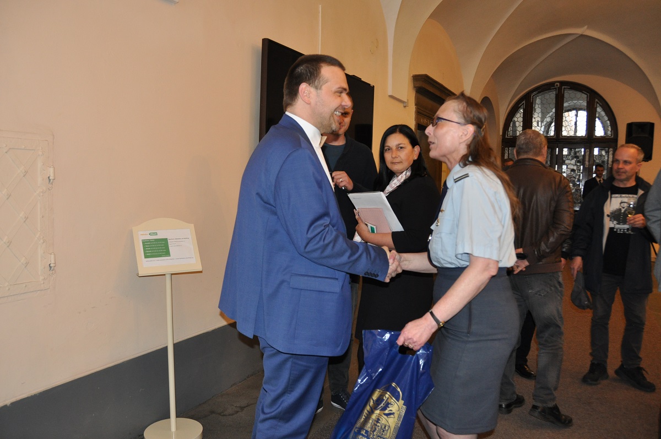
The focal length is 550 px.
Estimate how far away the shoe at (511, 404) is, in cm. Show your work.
Opposite edges: (498, 411), (524, 397)
Actual size across the view ~ 18.5 cm
Size in pixels = sqrt((524 - 498)**2 + (411 - 397)**2) = 30 px
Depth = focal length * actual size / size in pixels = 550 * 18.5 / 30 = 339.2 cm
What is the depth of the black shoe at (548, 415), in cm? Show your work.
Opposite edges: (531, 406), (572, 420)
Actual size across the view ~ 26.5 cm
Size in pixels = sqrt((572 - 531)**2 + (420 - 406)**2) = 43 px
Depth = focal length * actual size / size in pixels = 550 * 26.5 / 43 = 339.0 cm
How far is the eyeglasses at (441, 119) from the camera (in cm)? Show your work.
Opposite edges: (431, 125), (466, 124)
Actual size across the view ~ 12.4 cm
Size in pixels = sqrt((466 - 431)**2 + (125 - 124)**2) = 35 px
Depth = focal length * actual size / size in pixels = 550 * 12.4 / 35 = 194.9 cm
